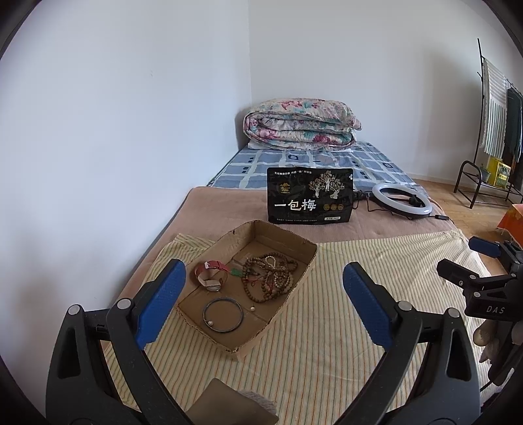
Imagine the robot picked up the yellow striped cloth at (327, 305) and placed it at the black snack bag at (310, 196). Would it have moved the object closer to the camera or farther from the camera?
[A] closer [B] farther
[B] farther
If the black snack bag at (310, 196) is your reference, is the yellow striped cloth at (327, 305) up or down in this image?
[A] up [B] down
[B] down
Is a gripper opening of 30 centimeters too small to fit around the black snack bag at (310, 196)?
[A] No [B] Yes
[A] No
